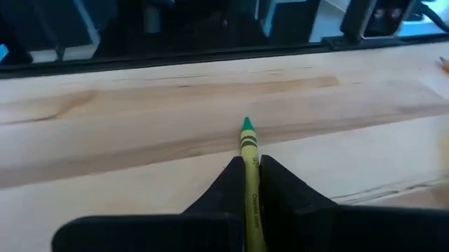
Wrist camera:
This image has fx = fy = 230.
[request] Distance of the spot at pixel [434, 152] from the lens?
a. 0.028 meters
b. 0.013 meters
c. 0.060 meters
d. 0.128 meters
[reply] d
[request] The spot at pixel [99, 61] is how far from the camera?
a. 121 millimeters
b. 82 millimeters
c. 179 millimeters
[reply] c
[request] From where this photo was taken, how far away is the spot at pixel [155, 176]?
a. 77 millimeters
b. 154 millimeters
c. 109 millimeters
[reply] c
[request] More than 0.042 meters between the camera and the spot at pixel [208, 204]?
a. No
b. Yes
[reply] b
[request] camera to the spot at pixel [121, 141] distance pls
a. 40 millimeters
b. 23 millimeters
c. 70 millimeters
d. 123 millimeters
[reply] d
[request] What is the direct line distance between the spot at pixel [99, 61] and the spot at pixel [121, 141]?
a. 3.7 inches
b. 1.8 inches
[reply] a
